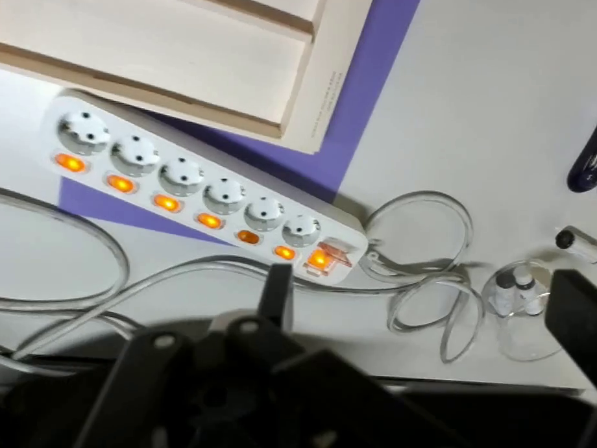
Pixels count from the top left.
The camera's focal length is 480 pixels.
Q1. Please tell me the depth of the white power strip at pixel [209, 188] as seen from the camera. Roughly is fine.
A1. 47 cm

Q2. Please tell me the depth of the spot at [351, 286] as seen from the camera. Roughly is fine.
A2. 58 cm

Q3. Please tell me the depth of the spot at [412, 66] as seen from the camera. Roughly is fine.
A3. 44 cm

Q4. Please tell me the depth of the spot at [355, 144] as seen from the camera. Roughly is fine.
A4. 48 cm

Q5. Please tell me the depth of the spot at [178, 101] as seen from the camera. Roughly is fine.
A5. 43 cm

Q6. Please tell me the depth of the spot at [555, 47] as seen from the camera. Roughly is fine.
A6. 45 cm

